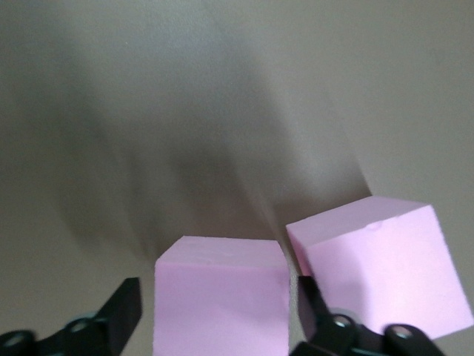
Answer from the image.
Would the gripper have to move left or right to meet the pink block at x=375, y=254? It's right for the pink block at x=375, y=254.
